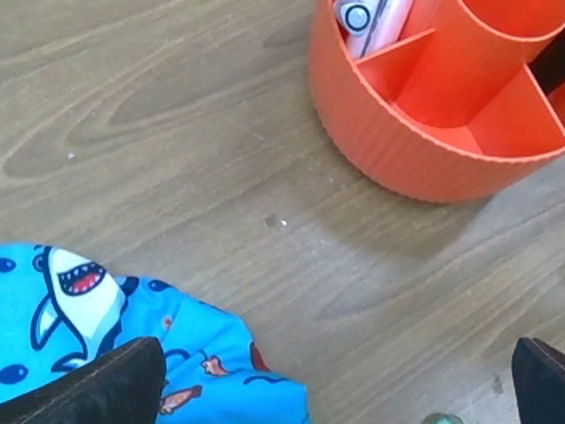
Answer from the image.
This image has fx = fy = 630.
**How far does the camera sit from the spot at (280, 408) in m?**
~0.279 m.

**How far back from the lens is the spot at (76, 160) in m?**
~0.341 m.

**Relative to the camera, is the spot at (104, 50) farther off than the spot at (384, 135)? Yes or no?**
Yes.

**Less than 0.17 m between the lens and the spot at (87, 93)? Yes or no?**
No.

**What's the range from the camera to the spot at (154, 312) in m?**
~0.294 m.

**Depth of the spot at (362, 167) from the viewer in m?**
~0.328 m.

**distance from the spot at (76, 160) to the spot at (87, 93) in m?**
~0.037 m.

